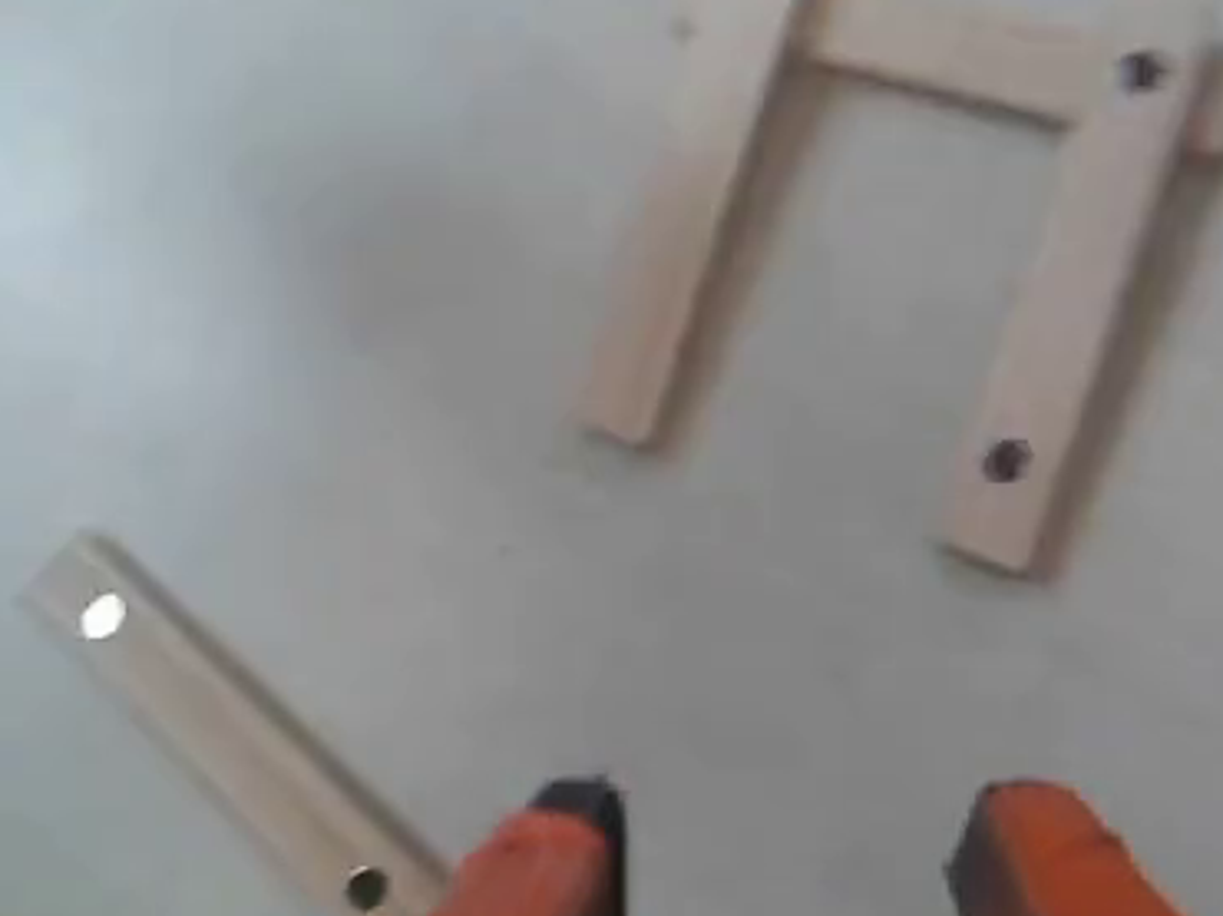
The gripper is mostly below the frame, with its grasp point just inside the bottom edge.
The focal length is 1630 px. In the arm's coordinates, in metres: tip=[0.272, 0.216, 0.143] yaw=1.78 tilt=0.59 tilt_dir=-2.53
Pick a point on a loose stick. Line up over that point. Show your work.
Loose stick: at (226, 735)
Where the gripper would land: (1032, 827)
Offset right in the image ≈ -0.149 m
Offset up in the image ≈ 0.013 m
Image right, in the arm's axes = (cos(yaw), sin(yaw)) = (cos(1.78), sin(1.78)) = (-0.208, 0.978)
Image up, in the arm's axes = (-sin(yaw), cos(yaw)) = (-0.978, -0.208)
Move = offset right * image right + offset up * image up = -0.149 * (-0.208, 0.978) + 0.013 * (-0.978, -0.208) = (0.018, -0.148) m
Goal = tip + move = (0.272, 0.216) + (0.018, -0.148) = (0.290, 0.068) m
Length of the move = sqrt(0.018^2 + (-0.148)^2) = 0.149 m
Lined up before moving (within 0.02 m)? 0.149 >= 0.02, so no
